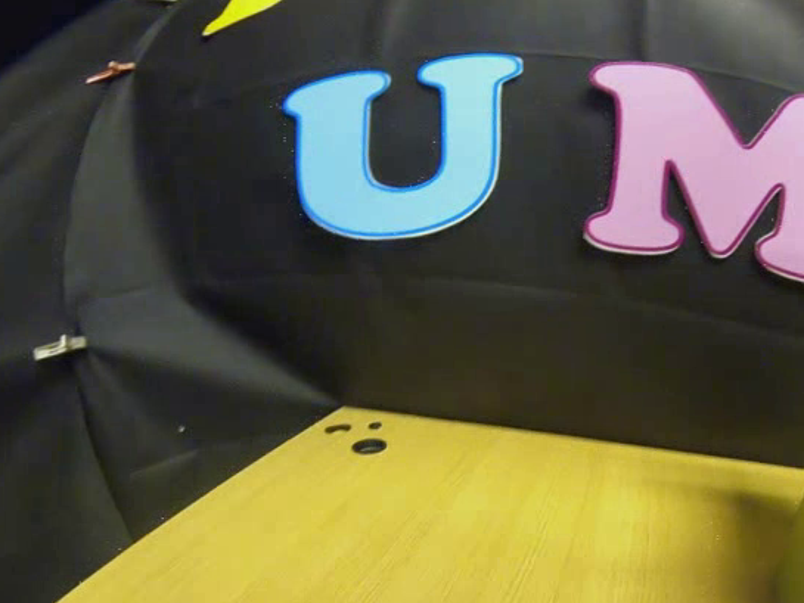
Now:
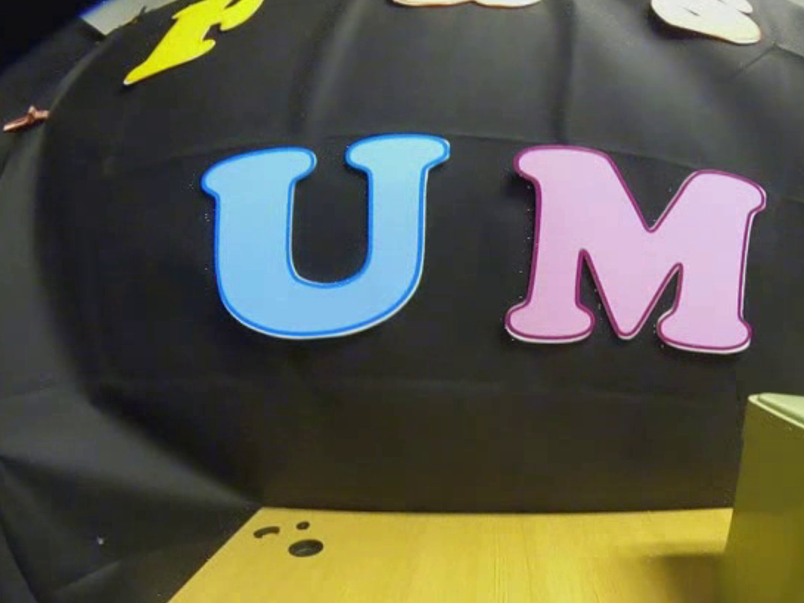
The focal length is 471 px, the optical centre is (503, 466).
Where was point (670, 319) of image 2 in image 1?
[770, 242]
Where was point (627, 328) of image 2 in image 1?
[721, 246]
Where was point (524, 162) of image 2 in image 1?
[601, 75]
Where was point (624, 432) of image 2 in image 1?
[715, 363]
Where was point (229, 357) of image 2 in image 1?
[311, 260]
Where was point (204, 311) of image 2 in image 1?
[287, 218]
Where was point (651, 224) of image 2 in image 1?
[746, 141]
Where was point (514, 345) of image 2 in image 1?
[594, 255]
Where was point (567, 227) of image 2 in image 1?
[650, 138]
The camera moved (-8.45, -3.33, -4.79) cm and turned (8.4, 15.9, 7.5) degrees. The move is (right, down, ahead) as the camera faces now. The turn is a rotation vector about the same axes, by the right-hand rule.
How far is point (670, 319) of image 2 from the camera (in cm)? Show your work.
In image 1: (770, 242)
Lens distortion: too large to triangulate
Depth by eye ≈ 58.1 cm
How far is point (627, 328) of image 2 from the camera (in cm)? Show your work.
In image 1: (721, 246)
Lens distortion: too large to triangulate
Depth by eye ≈ 59.0 cm
